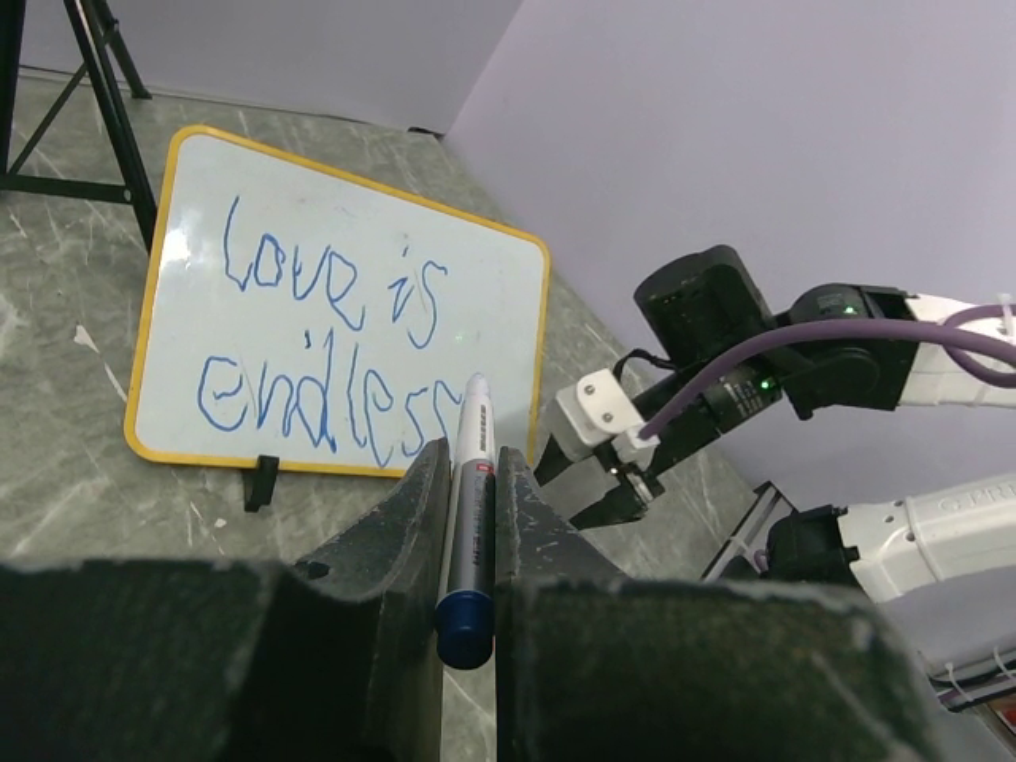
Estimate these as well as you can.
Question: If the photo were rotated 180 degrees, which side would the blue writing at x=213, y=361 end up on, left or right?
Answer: right

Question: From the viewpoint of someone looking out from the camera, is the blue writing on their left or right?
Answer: left

